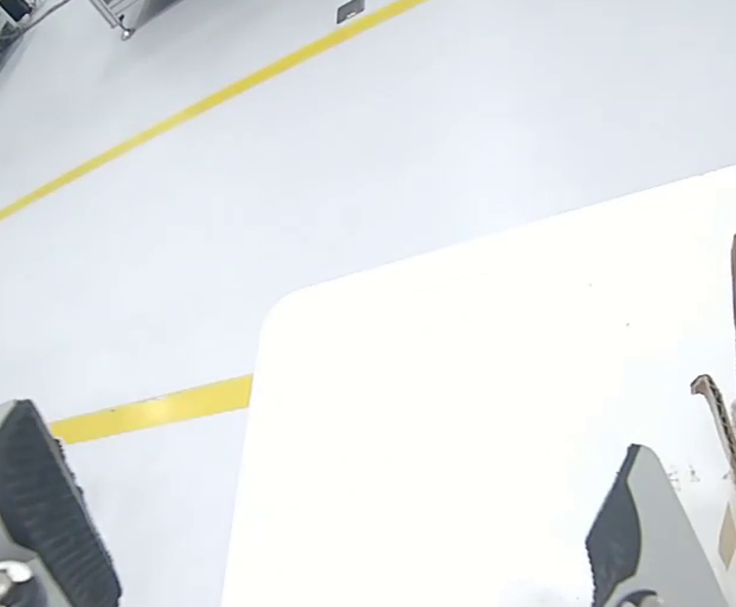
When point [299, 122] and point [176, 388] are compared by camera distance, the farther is point [299, 122].
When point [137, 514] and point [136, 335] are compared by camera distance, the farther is point [136, 335].
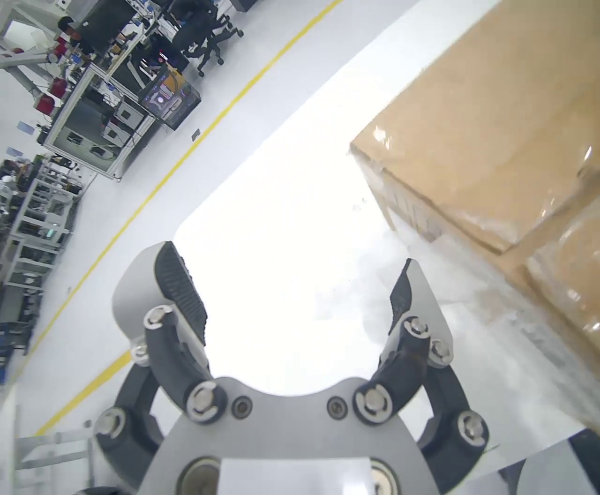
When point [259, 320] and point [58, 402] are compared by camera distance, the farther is point [58, 402].
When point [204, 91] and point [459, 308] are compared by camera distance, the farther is point [204, 91].
